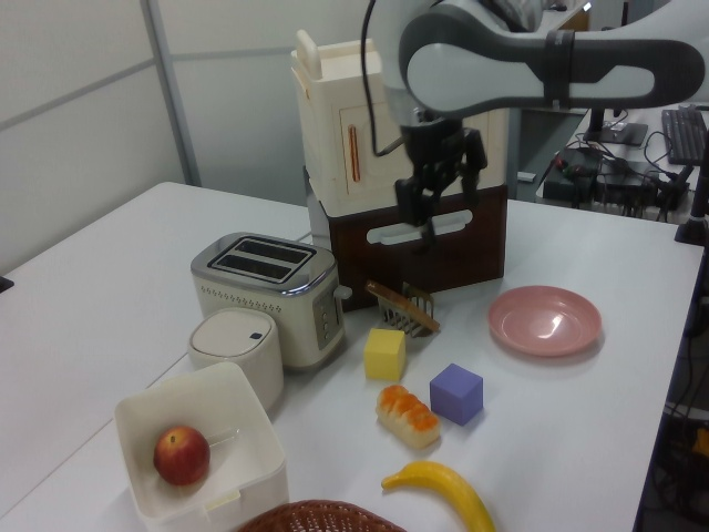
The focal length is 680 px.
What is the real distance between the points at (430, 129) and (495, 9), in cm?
18.1
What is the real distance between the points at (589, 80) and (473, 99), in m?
0.102
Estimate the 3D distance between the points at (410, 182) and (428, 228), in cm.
7.8
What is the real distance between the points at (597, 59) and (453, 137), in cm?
25.0
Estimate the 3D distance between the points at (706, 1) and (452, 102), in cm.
21.8
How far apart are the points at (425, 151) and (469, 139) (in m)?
0.098
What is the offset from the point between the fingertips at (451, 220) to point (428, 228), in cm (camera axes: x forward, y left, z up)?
-4.1, 3.6, -1.4
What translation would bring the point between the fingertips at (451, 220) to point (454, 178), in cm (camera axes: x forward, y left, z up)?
-4.2, 0.2, 4.9
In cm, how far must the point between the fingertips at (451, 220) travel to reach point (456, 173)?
7.1
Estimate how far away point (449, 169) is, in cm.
84.7
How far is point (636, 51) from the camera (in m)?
0.546
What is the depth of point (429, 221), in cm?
85.1
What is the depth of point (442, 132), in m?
0.782
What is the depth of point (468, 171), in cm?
86.7
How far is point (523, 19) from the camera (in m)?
0.651
